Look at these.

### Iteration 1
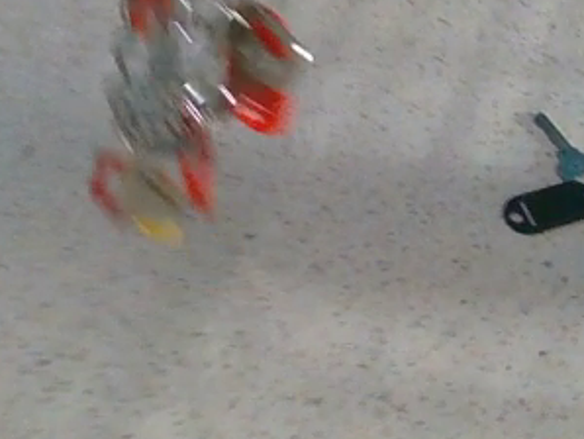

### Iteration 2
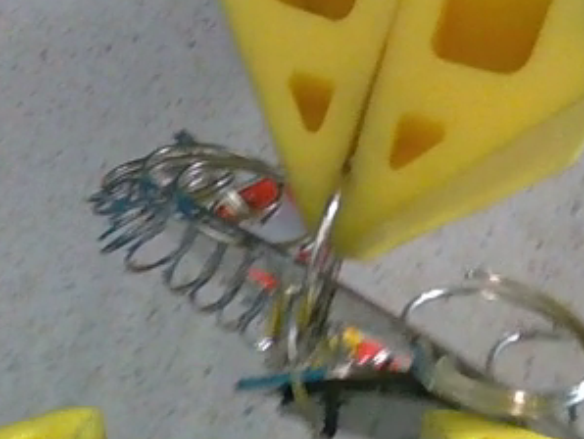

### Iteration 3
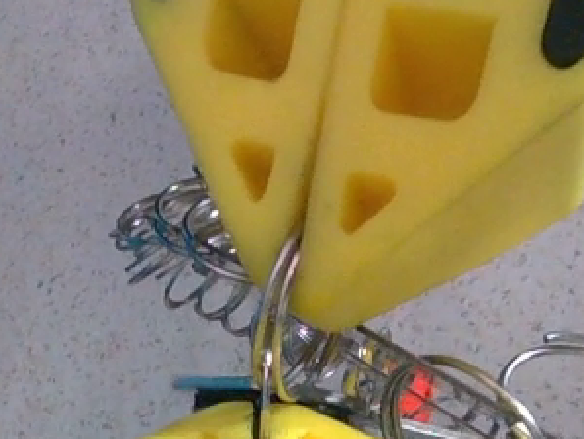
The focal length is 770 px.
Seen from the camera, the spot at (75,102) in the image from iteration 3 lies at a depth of 48 cm.
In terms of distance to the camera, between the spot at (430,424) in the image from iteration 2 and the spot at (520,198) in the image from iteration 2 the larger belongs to the spot at (520,198) in the image from iteration 2.
